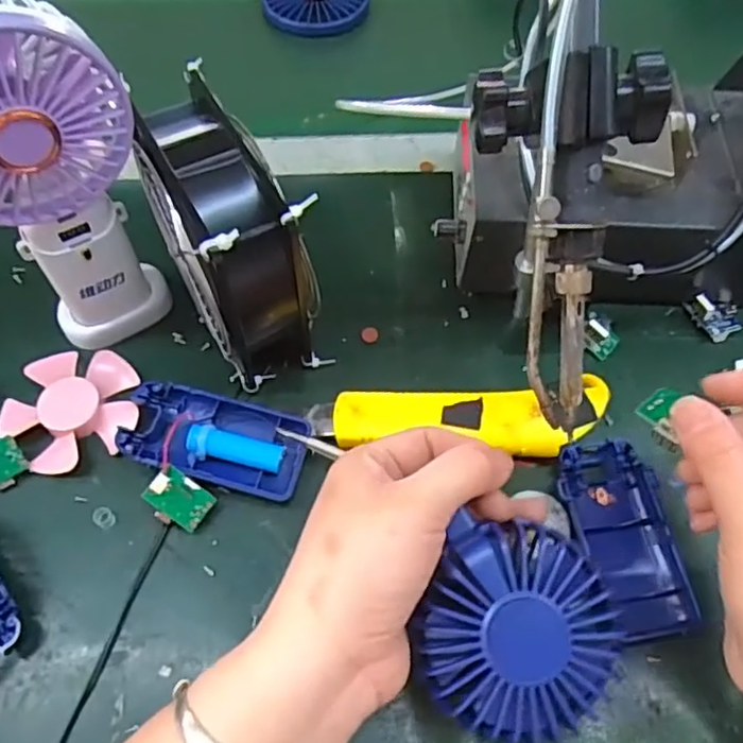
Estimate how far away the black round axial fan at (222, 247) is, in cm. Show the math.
Edges: (188, 63), (328, 364)
True size ~ 17.2 cm
Size in pixels = sqrt((328 - 188)**2 + (364 - 63)**2) = 332 px
Focal length ~ 660 px
Depth = focal length * true size / size in pixels = 660 * 17.2 / 332 = 34.2 cm
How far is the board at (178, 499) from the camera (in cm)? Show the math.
Edges: (151, 480), (203, 519)
True size ~ 3.2 cm
Size in pixels = sqrt((203 - 151)**2 + (519 - 480)**2) = 65 px
Depth = focal length * true size / size in pixels = 660 * 3.2 / 65 = 32.5 cm
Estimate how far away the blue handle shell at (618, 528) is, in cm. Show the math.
Edges: (591, 444), (656, 638)
True size ~ 10.1 cm
Size in pixels = sqrt((656 - 591)**2 + (638 - 444)**2) = 205 px
Depth = focal length * true size / size in pixels = 660 * 10.1 / 205 = 32.5 cm
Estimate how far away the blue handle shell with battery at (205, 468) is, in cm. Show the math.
Edges: (118, 431), (298, 482)
True size ~ 9.7 cm
Size in pixels = sqrt((298 - 118)**2 + (482 - 431)**2) = 187 px
Depth = focal length * true size / size in pixels = 660 * 9.7 / 187 = 34.2 cm
